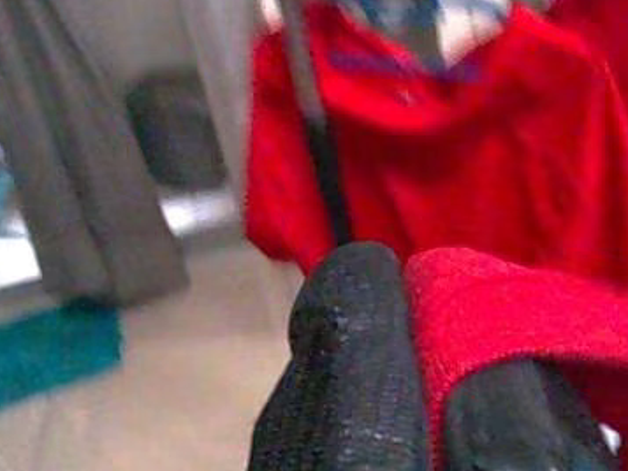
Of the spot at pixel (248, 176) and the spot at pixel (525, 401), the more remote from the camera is the spot at pixel (248, 176).
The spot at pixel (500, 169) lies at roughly 62 cm from the camera.
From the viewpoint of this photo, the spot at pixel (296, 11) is 57 cm away.
